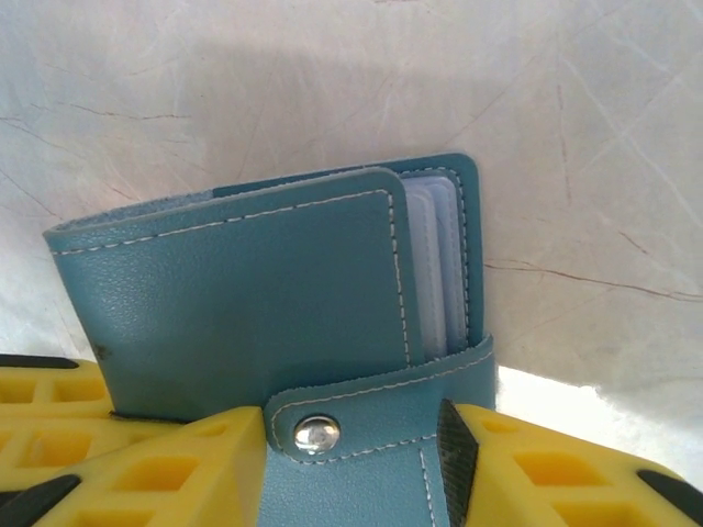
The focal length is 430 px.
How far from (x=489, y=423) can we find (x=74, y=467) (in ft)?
0.23

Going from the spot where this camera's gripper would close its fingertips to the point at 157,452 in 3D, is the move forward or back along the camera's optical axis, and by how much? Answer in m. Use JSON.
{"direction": "back", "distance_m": 0.024}

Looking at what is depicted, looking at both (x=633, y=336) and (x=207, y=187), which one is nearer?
(x=633, y=336)

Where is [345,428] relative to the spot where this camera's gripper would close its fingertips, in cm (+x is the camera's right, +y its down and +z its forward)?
(-0.2, 0.0, 0.0)

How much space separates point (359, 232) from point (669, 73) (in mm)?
61

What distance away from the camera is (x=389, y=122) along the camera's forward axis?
96 mm

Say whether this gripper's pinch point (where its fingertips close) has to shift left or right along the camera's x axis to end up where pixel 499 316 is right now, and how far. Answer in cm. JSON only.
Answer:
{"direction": "right", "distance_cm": 3.4}

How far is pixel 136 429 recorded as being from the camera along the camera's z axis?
87 mm

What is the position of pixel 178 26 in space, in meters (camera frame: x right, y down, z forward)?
(-0.042, -0.060, 0.107)

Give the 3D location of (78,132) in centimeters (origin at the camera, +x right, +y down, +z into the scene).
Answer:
(-8.2, -4.1, 13.1)

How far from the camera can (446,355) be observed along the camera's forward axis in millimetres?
96

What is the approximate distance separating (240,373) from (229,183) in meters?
0.05

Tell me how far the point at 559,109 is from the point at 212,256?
7.1 centimetres

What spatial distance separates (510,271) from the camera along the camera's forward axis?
9.7 centimetres

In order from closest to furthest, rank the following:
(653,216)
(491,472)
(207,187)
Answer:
(491,472) → (653,216) → (207,187)

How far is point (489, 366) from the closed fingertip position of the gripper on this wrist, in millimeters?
34

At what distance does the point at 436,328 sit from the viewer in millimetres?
93

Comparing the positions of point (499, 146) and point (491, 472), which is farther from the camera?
point (499, 146)

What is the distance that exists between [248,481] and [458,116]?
8.3cm

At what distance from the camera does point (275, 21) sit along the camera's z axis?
0.320 feet

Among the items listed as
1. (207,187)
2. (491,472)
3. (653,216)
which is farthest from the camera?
(207,187)

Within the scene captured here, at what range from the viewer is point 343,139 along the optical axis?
10.1 centimetres

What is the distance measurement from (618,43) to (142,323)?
10.1 centimetres

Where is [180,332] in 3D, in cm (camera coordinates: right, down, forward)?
(-3.1, 1.3, 8.2)

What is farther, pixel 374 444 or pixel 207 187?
pixel 207 187

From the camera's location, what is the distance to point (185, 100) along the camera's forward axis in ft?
0.37

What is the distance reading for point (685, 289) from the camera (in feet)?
0.28
